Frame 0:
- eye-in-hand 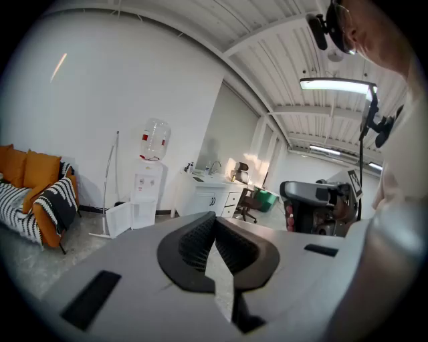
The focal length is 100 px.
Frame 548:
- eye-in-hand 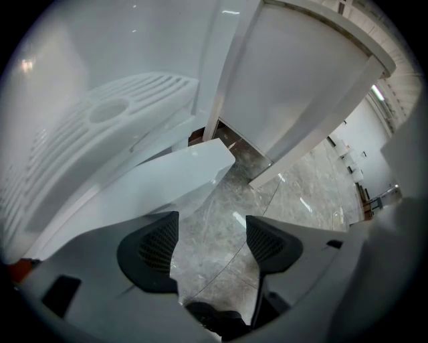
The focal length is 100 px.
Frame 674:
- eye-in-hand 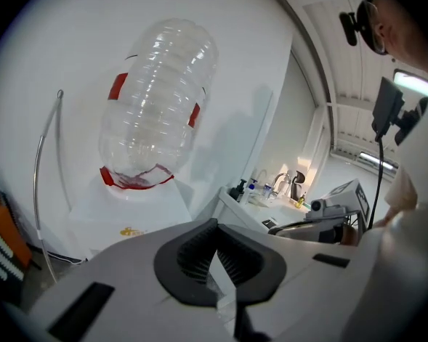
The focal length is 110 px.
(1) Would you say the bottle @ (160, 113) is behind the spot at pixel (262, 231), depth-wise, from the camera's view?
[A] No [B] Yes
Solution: [A] No
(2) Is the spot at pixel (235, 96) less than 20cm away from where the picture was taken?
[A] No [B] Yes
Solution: [A] No
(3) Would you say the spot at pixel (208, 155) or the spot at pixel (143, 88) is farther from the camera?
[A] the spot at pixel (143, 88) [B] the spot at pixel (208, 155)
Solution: [B] the spot at pixel (208, 155)
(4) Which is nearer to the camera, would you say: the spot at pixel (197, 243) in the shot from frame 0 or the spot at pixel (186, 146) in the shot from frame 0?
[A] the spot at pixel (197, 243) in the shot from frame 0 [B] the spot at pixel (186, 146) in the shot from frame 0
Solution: [A] the spot at pixel (197, 243) in the shot from frame 0
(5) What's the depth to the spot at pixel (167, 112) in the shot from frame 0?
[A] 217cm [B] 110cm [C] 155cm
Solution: [B] 110cm
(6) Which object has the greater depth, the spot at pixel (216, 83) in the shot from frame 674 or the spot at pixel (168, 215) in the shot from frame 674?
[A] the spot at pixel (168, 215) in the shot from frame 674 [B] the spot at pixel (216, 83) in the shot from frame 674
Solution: [B] the spot at pixel (216, 83) in the shot from frame 674
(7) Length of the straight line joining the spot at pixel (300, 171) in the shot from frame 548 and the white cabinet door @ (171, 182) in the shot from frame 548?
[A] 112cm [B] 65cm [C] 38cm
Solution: [A] 112cm
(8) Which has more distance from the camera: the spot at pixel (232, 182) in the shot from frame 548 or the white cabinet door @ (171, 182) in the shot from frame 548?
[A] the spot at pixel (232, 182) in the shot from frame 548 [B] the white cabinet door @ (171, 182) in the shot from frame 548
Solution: [A] the spot at pixel (232, 182) in the shot from frame 548
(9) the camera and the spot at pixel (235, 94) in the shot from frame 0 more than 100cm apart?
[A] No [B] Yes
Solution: [B] Yes
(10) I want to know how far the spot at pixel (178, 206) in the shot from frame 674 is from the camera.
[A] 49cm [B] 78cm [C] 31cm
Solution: [C] 31cm
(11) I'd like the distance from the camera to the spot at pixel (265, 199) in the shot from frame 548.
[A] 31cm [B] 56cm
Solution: [B] 56cm
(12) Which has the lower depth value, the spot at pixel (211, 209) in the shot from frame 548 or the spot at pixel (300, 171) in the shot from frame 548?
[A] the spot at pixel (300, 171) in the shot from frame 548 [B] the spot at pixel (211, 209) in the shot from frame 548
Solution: [B] the spot at pixel (211, 209) in the shot from frame 548
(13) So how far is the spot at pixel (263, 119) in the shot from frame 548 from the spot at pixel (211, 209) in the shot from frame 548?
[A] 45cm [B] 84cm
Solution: [A] 45cm
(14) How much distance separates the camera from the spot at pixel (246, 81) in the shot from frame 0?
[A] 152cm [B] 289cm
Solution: [A] 152cm
